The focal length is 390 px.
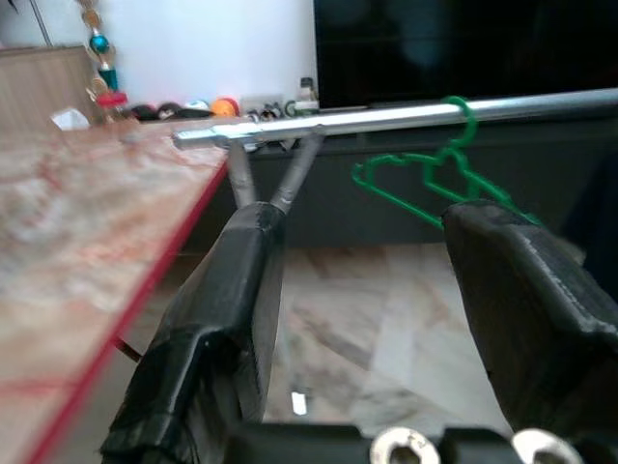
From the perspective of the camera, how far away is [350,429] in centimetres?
5.4

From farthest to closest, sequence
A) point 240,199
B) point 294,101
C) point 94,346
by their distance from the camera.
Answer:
1. point 294,101
2. point 240,199
3. point 94,346

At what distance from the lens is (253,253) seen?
0.225ft

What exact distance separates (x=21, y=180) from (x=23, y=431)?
1.696 ft

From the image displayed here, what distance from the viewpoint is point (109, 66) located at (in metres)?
1.410

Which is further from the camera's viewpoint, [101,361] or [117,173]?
[117,173]

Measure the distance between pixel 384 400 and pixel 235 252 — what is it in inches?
43.24

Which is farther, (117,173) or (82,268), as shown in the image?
(117,173)

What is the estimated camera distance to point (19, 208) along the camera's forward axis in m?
0.502

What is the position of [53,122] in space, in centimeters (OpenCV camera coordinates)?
(-78.0, -30.8, 117.0)

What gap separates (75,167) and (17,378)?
486 mm

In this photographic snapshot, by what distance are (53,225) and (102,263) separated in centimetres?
13.9

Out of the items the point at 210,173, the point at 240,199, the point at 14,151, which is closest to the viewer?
the point at 240,199

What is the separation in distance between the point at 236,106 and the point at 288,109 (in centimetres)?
19.4

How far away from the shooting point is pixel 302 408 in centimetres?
90.8

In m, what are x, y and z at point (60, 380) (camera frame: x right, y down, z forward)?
(-0.161, 0.101, 0.247)

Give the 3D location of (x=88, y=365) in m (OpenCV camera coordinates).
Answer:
(-0.153, 0.097, 0.264)

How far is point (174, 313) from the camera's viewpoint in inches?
2.42

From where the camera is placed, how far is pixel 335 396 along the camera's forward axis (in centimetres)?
106.0

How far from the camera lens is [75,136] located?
840 mm

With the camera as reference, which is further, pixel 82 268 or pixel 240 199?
pixel 240 199

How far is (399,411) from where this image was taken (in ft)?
3.298

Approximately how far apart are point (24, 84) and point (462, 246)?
1399mm
